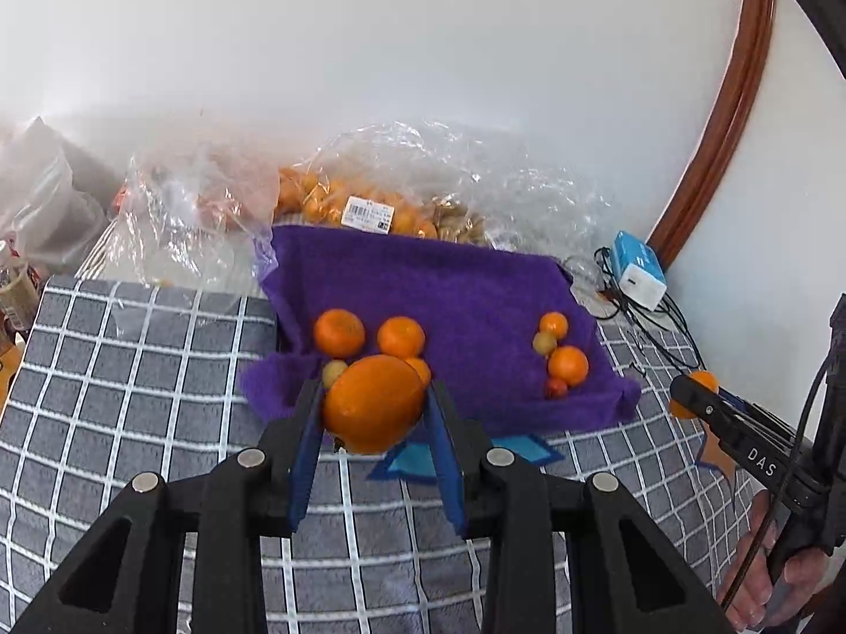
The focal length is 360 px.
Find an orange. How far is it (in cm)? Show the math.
Position in the image: (374, 403)
Endpoints: (340, 440), (409, 366)
Span in pixels = sqrt((409 - 340)**2 + (440 - 366)**2) = 101 px
Actual span ~ 3.2 cm
Depth = focal length * actual span / span in pixels = 360 * 3.2 / 101 = 11.4 cm
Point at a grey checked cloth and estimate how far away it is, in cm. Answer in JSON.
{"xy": [374, 569], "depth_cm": 18.2}
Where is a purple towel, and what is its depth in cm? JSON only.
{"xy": [478, 303], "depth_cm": 37.8}
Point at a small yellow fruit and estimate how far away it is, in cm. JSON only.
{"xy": [543, 342], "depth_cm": 33.3}
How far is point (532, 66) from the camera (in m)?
0.387
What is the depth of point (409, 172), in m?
0.433
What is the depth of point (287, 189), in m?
0.420
